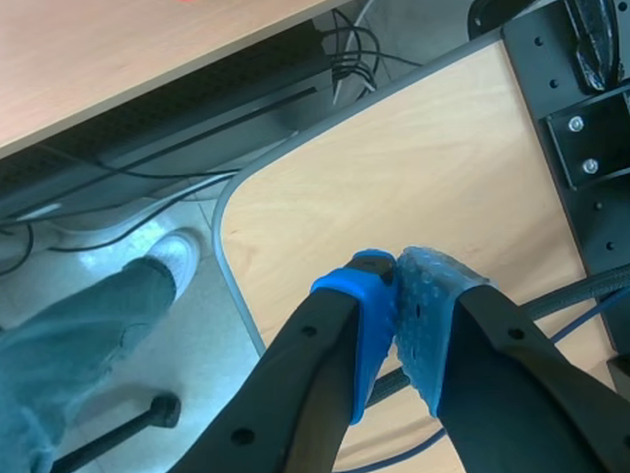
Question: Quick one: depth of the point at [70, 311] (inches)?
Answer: 32.7 inches

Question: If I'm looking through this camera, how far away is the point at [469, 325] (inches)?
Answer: 3.8 inches

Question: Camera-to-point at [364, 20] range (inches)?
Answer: 41.1 inches

